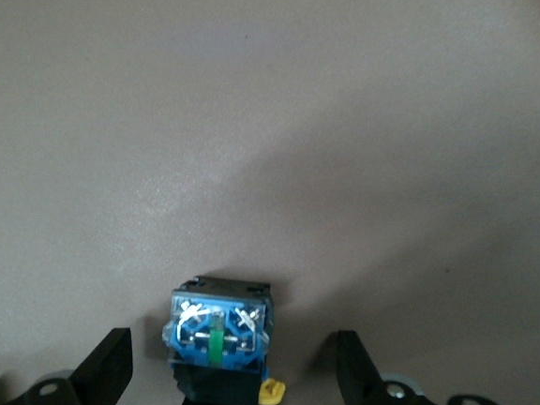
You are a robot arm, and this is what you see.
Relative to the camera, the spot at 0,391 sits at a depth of 16.6 centimeters.
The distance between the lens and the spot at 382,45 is 14.4 centimeters.
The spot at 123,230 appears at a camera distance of 15.8 centimeters.
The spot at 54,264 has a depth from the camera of 16.2 centimeters.
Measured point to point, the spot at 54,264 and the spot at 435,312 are 16.6 centimeters apart.
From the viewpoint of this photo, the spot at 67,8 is 15.7 centimeters away.
